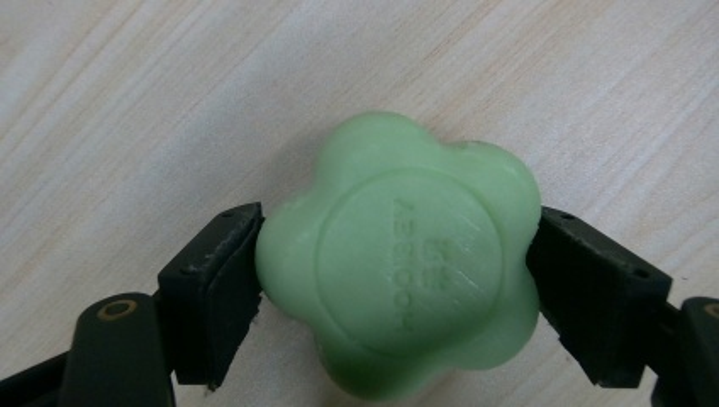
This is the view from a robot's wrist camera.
Q1. Let me know whether pixel (31, 206) is farther from the camera than 260 mm. Return a boolean.
A1. false

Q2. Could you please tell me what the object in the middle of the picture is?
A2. It looks like a pale green, flower-shaped bar of soap with raised lettering on it.

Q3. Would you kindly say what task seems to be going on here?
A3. The gripper seems to be picking up or putting down a flower-shaped soap on a wood-grain surface.

Q4. Who's closer to the camera, pixel (207, 17) or the pale green flower-shaped soap located at (399, 273)?
A4. the pale green flower-shaped soap located at (399, 273)

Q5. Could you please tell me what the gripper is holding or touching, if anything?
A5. The gripper's two black fingers are holding a pale green flower-shaped soap between them.

